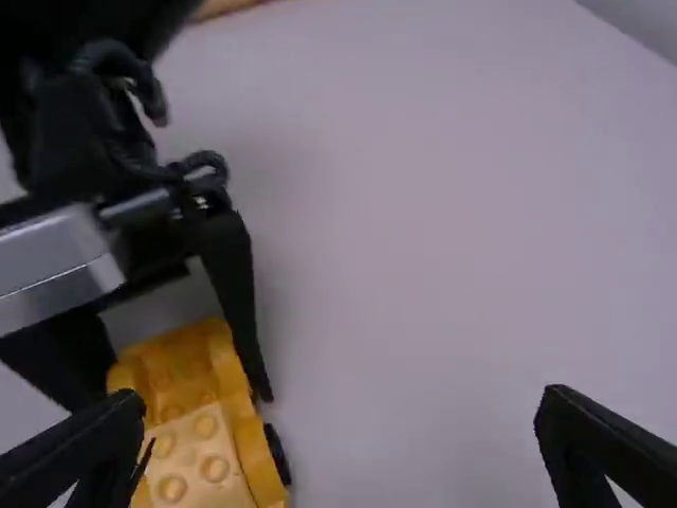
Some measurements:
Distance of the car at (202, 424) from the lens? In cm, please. about 16.3 cm
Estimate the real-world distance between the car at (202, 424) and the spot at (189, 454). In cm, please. about 1.1 cm
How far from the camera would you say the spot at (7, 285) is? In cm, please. about 10.1 cm
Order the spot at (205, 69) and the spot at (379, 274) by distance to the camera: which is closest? the spot at (379, 274)
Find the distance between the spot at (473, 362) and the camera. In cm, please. about 20.6 cm
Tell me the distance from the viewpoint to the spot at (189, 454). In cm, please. about 15.8 cm
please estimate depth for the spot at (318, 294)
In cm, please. about 23.1 cm
